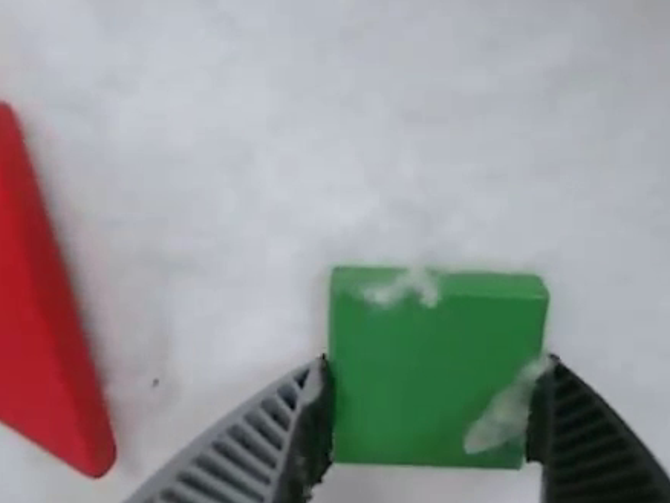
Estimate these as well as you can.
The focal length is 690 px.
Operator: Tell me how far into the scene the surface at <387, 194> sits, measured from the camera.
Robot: ~4.4 in
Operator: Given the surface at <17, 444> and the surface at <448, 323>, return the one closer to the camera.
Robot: The surface at <448, 323>
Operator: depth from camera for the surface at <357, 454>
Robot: ~4.7 in
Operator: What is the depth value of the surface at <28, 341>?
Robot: ~4.8 in
